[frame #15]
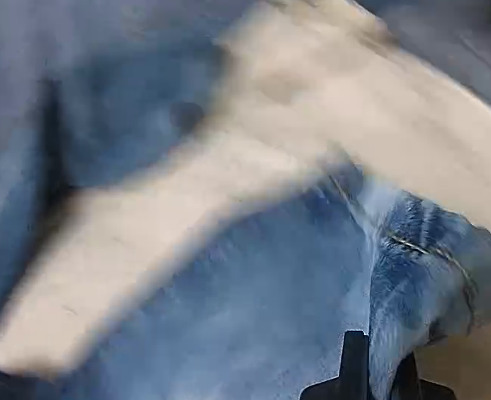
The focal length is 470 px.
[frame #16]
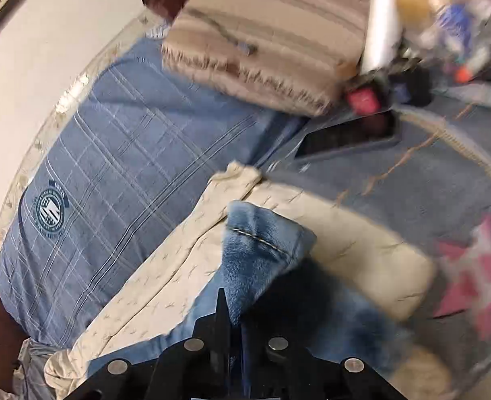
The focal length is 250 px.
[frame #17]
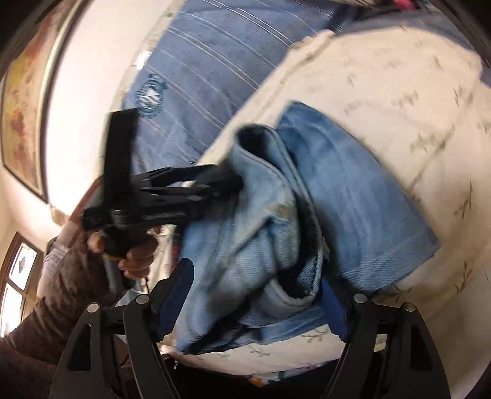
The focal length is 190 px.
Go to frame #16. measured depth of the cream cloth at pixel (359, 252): 181 millimeters
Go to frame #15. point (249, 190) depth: 254 millimeters
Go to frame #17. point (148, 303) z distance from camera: 68 millimeters
